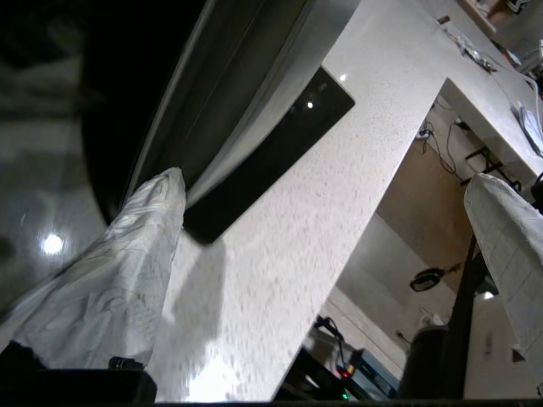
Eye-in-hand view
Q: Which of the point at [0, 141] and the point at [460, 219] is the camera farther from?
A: I think the point at [460, 219].
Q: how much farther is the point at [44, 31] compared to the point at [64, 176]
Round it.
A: Estimated 4 centimetres.
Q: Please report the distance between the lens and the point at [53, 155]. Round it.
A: Looks like 24 centimetres.
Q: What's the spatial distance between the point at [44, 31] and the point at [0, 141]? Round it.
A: 10 centimetres or so.
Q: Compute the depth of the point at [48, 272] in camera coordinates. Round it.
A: The camera is 21 centimetres from the point at [48, 272].
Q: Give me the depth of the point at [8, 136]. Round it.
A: It's about 23 centimetres away.
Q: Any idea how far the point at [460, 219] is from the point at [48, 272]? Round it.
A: 231 centimetres or so.
